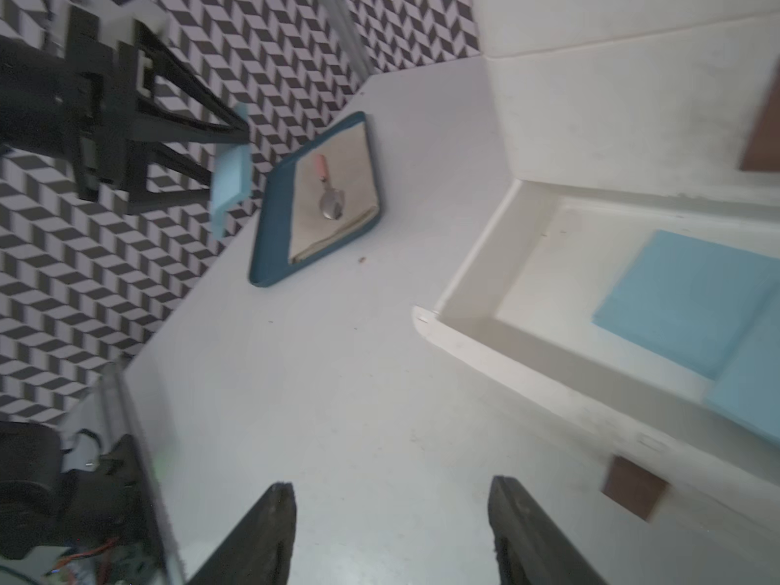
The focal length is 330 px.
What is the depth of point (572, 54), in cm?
14.9
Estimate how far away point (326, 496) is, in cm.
25.6
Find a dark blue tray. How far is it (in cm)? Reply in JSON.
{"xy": [269, 269], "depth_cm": 46.1}
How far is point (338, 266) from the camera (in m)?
0.39
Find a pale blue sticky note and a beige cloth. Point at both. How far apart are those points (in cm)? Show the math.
Pale blue sticky note: at (685, 304), depth: about 19.2 cm
Beige cloth: at (315, 232), depth: about 43.6 cm
Difference across the image: about 27.1 cm
Depth difference = 43.6 - 19.2 = 24.4 cm
Straight-line distance = sqrt(difference across the image^2 + depth difference^2) = sqrt(27.1^2 + 24.4^2) = 36.5 cm
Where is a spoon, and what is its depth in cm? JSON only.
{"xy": [334, 199], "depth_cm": 45.0}
